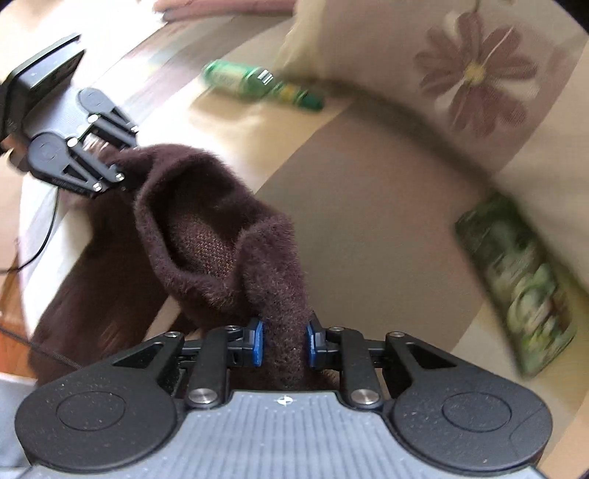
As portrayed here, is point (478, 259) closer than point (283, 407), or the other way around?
point (283, 407)

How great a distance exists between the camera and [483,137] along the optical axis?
164mm

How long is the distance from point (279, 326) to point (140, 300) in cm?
20.1

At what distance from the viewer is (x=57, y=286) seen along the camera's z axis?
0.982ft

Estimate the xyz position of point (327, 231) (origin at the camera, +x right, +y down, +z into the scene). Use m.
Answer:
(0.034, -0.015, 0.218)

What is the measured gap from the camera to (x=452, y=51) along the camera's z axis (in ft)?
0.455

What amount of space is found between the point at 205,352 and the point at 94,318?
27.2 cm

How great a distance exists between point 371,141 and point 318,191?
0.083 meters

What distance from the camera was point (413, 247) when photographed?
0.195m

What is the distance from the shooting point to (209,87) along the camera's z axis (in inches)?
15.22

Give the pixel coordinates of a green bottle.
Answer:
(263, 87)

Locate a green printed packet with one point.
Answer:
(519, 284)

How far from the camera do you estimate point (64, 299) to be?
0.283 metres

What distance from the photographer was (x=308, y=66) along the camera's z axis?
0.285 meters

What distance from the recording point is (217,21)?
1.841 ft

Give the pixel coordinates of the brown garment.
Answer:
(221, 228)

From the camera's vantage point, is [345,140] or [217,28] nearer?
[345,140]

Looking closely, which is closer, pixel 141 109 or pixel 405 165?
pixel 405 165

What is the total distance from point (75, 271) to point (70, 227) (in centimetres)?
10.6

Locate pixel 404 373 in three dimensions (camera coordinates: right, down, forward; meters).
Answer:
(0.035, 0.036, 0.068)
